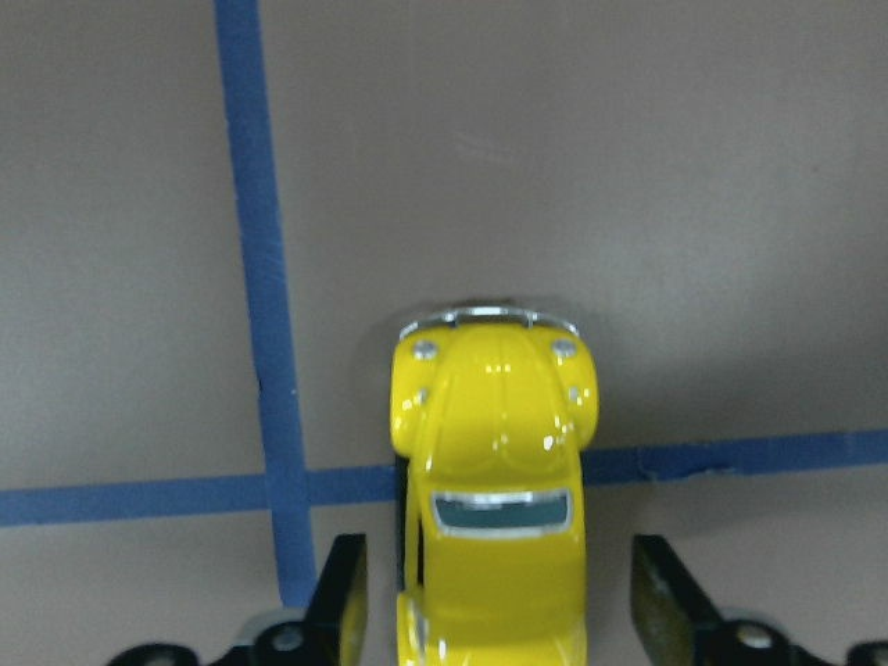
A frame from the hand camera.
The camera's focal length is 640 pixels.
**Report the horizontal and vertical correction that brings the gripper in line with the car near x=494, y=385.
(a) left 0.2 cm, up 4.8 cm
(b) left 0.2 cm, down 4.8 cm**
a

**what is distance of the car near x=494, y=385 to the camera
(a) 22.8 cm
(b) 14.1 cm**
b

